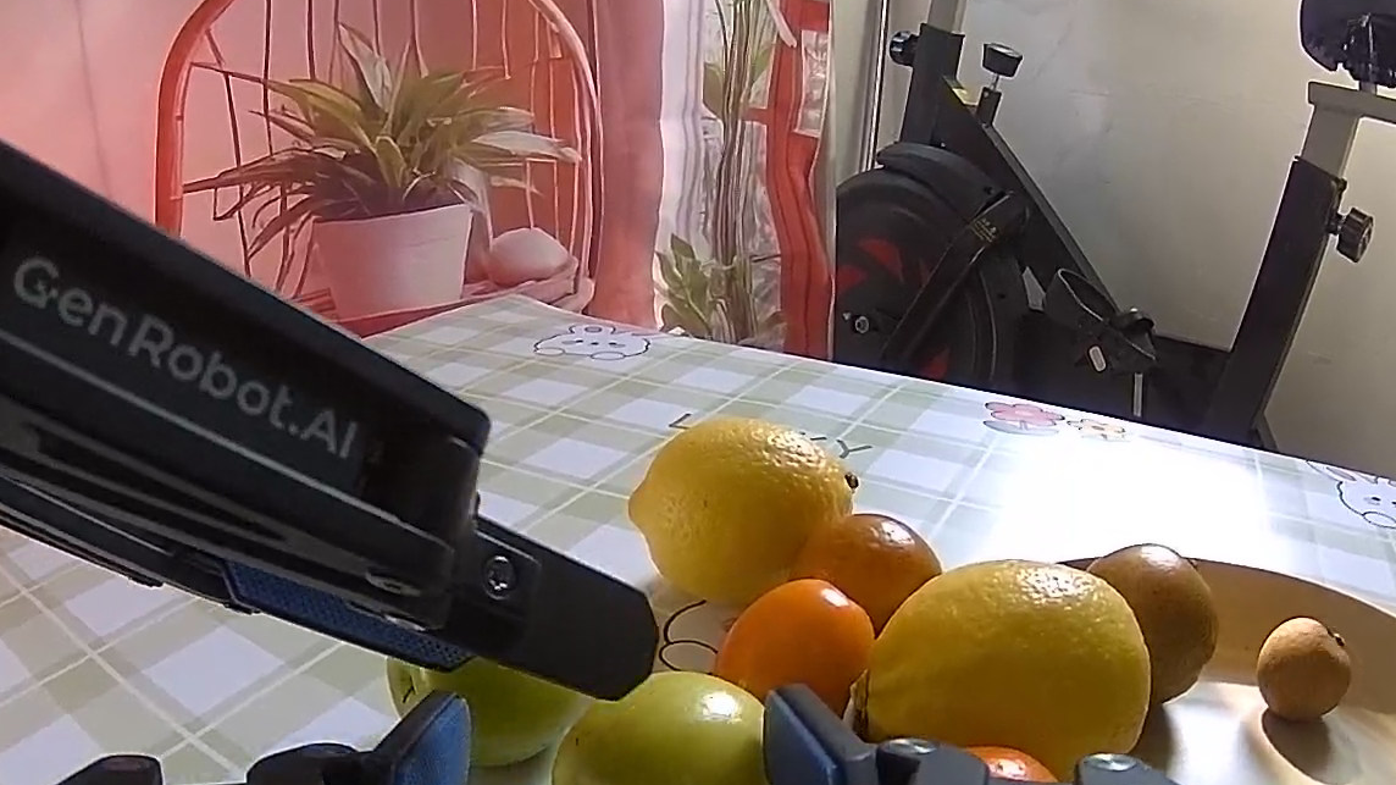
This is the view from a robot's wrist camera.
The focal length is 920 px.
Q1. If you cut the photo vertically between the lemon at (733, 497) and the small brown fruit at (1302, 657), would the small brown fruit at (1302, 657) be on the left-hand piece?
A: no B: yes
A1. A: no

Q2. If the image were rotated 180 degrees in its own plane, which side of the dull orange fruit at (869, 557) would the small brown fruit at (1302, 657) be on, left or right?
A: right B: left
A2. B: left

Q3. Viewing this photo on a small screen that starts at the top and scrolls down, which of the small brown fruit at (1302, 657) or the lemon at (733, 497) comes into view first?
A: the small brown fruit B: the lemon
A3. B: the lemon

